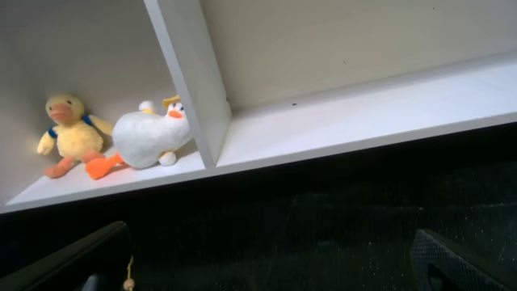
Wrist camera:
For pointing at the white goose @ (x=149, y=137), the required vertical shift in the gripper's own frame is down.
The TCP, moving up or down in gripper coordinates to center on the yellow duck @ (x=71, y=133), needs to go 10 cm down.
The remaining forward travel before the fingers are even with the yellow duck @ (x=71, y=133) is 30 cm.
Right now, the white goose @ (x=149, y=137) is 27 cm from the gripper tips.
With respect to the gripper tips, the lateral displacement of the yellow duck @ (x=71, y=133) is 30 cm to the left.
